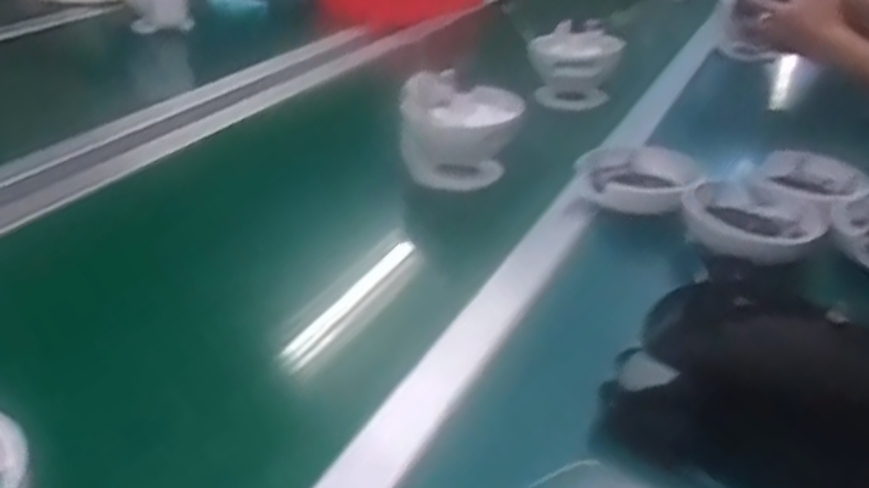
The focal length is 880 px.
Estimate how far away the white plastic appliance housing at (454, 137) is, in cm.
92.9
